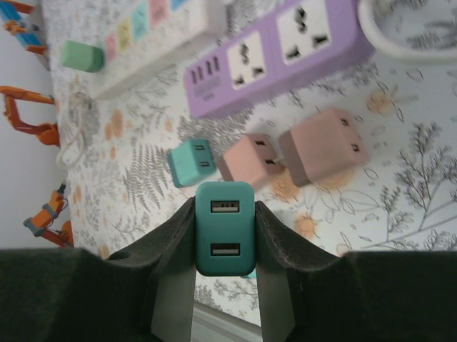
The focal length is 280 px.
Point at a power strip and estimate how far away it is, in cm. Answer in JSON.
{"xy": [308, 39], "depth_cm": 17.3}
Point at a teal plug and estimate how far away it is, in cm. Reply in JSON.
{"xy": [191, 162], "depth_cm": 27.9}
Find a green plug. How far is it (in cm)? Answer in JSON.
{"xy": [80, 56], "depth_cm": 37.5}
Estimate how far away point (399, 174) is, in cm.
17.1
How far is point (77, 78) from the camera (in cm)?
57.9
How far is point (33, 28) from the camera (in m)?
0.77
